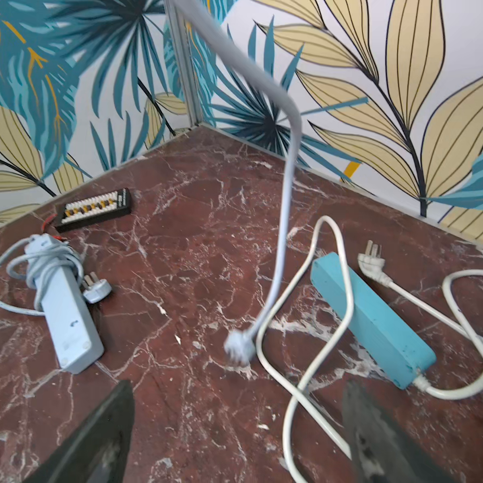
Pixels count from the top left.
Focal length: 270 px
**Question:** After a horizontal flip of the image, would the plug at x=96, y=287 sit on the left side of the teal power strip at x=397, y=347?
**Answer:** no

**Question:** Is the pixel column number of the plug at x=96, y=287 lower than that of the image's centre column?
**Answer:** yes

